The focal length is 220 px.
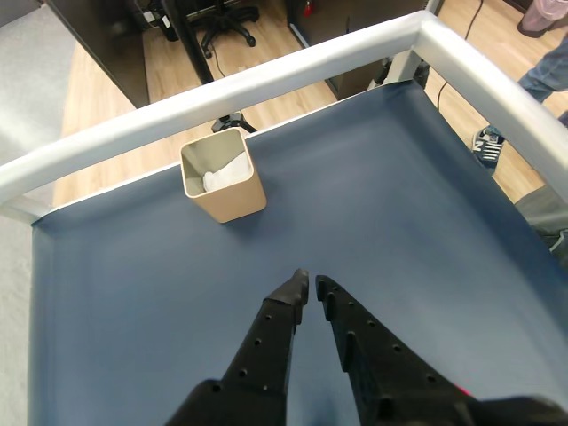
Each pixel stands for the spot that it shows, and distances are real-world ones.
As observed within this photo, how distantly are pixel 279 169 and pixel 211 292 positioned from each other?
158mm

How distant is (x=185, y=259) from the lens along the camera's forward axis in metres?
0.242

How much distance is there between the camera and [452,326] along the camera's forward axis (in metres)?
0.191

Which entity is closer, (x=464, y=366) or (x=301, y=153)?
(x=464, y=366)

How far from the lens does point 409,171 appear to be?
0.246 meters

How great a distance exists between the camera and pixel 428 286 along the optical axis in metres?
0.204

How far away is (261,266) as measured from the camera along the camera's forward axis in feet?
0.751

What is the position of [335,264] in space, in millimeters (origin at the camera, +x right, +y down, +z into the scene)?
(59, 52, 221)

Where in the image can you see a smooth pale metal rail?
[293,76]

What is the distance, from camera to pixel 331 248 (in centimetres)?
22.7

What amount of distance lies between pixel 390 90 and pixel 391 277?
23.7 cm

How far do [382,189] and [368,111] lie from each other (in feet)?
0.365

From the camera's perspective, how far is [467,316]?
19.1 cm

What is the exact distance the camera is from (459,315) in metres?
0.193

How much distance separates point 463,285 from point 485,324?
34 millimetres

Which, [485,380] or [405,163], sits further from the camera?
[405,163]

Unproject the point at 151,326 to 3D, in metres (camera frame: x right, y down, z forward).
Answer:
(-0.129, 0.116, 0.223)
